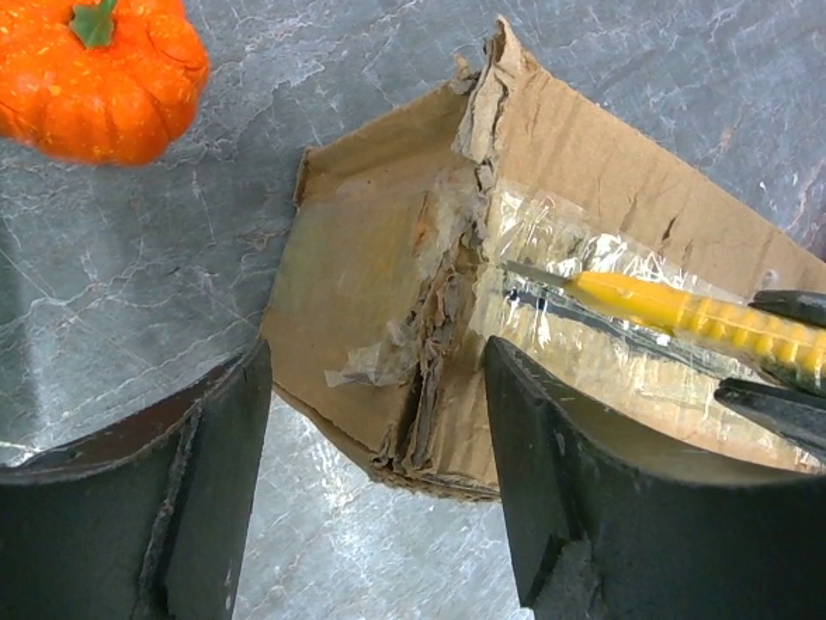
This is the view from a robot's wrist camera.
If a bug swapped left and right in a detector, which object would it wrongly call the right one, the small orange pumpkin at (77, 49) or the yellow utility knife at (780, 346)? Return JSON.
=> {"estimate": "the small orange pumpkin"}
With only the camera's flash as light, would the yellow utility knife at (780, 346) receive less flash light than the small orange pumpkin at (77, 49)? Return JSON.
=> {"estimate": "no"}
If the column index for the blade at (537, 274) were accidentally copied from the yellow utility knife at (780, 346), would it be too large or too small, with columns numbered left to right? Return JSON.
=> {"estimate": "too large"}
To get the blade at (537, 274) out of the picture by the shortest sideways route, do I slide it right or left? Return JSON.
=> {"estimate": "right"}
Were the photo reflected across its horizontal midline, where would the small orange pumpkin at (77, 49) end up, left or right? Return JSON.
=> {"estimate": "left"}
